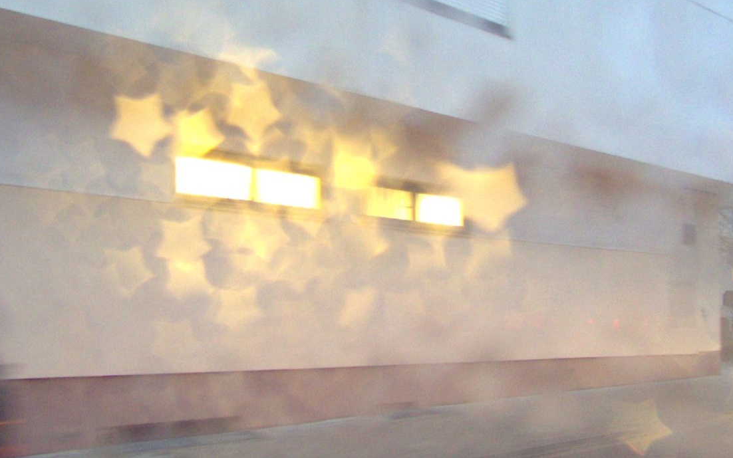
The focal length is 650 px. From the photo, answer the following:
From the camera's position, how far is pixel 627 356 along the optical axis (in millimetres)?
12826

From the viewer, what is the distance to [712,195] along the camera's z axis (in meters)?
15.4

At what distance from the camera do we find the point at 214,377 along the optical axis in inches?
290

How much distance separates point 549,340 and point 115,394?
742 cm

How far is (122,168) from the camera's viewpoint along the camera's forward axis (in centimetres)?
690

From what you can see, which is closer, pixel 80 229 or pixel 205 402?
pixel 80 229

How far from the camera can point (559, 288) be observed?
11562mm

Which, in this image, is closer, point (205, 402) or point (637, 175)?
point (205, 402)

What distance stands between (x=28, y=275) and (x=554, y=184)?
868 centimetres

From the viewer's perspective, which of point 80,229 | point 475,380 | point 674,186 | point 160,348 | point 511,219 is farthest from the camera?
point 674,186

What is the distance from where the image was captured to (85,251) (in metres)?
6.52

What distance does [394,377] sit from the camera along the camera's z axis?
915cm

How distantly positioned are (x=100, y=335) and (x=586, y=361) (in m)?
8.71

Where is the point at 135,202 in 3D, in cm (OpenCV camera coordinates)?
(-251, -29, 692)

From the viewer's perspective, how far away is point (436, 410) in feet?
29.9

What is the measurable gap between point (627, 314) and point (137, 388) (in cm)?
953

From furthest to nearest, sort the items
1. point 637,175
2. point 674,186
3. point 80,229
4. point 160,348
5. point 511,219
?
point 674,186 > point 637,175 > point 511,219 > point 160,348 > point 80,229

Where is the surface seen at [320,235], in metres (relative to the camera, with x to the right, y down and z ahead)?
(-0.60, 0.08, 8.52)

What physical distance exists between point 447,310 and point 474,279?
74 centimetres

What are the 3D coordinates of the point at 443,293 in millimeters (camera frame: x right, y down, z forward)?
(1121, 921, 9890)

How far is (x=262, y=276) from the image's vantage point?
789 cm

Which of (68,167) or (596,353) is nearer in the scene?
(68,167)

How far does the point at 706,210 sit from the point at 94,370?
13239 millimetres
